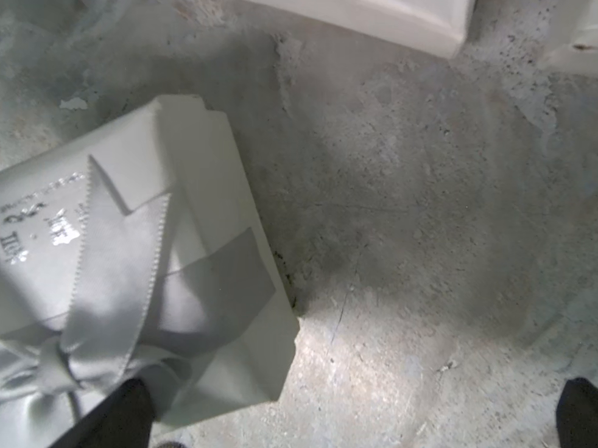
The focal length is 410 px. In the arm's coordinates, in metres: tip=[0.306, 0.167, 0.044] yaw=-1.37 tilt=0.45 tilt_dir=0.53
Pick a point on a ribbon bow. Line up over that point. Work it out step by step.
Ribbon bow: at (49, 372)
Where the gripper would land: (369, 324)
Gap right in the picture ≈ -0.070 m
Gap up in the picture ≈ 0.006 m (measured in the arm's xy plane; from this camera angle, the point appears below the landing spot)
Picture right, in the arm's axes = (cos(yaw), sin(yaw)) = (cos(-1.37), sin(-1.37)) = (0.199, -0.980)
Picture up, in the arm's axes = (-sin(yaw), cos(yaw)) = (0.980, 0.199)
Move = gap right × picture right + gap up × picture up = -0.070 × (0.199, -0.980) + 0.006 × (0.980, 0.199) = (-0.008, 0.070) m
Target = tip + move = (0.306, 0.167) + (-0.008, 0.070) = (0.298, 0.237) m
Distance to move = √((-0.008)² + 0.070²) = 0.070 m
Lined up already (within 0.02 m)? 0.070 ≥ 0.02, so no
